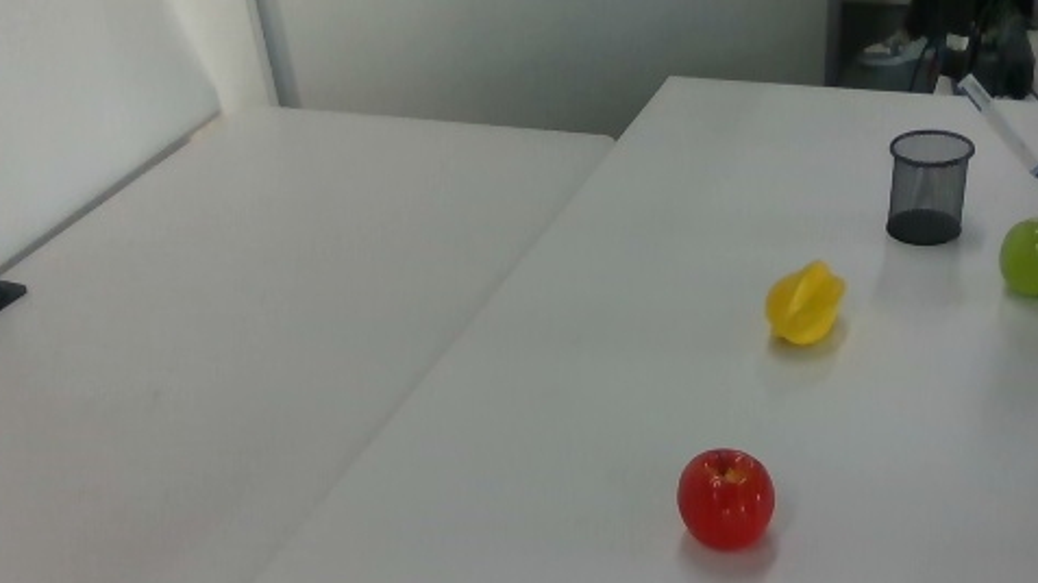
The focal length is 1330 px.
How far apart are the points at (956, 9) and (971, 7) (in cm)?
3.3
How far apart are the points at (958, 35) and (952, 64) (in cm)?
2.5
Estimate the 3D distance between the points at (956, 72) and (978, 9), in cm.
5.8
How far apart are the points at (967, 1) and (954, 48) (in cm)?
5.6
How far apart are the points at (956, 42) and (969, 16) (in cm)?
4.2
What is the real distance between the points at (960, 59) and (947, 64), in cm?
1.2
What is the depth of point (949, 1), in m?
1.132
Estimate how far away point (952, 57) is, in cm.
117.5
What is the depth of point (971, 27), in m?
1.145
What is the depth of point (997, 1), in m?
1.168
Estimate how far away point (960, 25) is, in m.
1.145
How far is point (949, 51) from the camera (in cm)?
117.4
